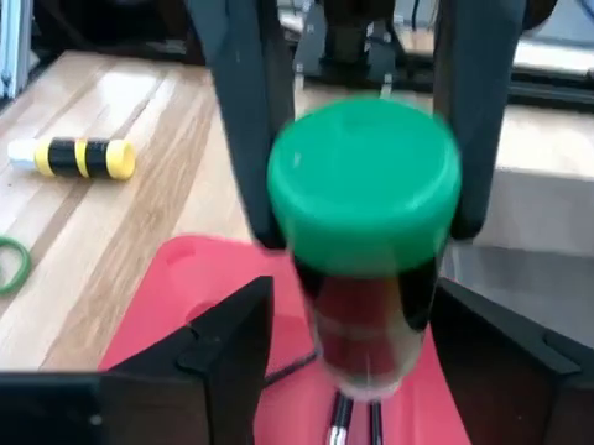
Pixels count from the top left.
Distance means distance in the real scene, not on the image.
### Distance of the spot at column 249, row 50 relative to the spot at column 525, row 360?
Close to 7.3 centimeters.

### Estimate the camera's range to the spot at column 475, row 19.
Roughly 6.9 centimeters.

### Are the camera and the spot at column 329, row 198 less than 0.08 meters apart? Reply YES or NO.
YES

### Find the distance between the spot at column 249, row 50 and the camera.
The camera is 7.8 centimeters from the spot at column 249, row 50.

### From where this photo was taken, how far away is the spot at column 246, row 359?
Somewhere near 8.0 centimeters.

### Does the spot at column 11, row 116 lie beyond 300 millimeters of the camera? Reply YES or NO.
YES

